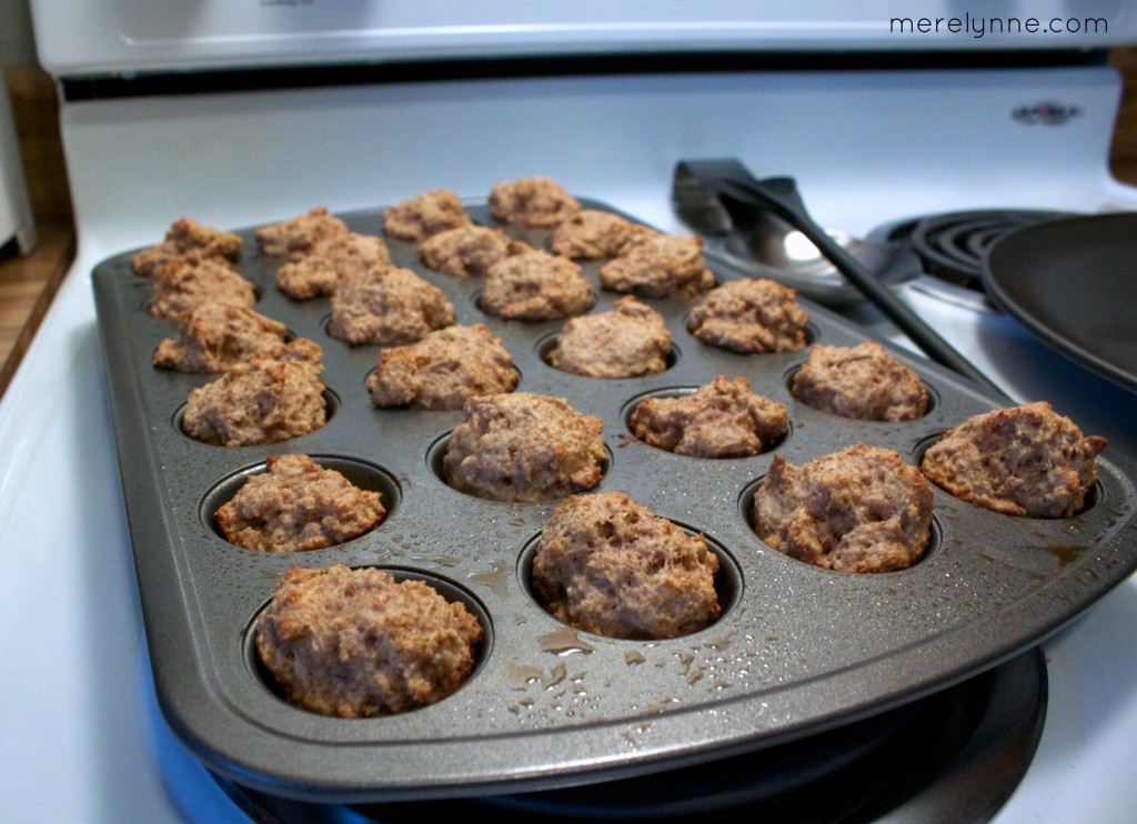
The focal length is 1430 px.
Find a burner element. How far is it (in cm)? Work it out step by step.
Location: (963, 239)
Edge pixels: (888, 239), (1068, 213)
Size in pixels = √((1068 − 888)² + (239 − 213)²) = 182 px
Real size ≈ 10.6 cm
Distance from the camera = focal length × real size / size in pixels = 1430 × 10.6 / 182 = 83.3 cm
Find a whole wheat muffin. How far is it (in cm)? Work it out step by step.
Location: (365, 642)
Edge pixels: (253, 629), (474, 653)
Size in pixels = √((474 − 253)² + (653 − 629)²) = 222 px
Real size ≈ 7.7 cm
Distance from the camera = focal length × real size / size in pixels = 1430 × 7.7 / 222 = 49.6 cm
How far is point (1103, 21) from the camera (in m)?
0.90
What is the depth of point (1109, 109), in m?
0.96
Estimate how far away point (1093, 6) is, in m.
0.89
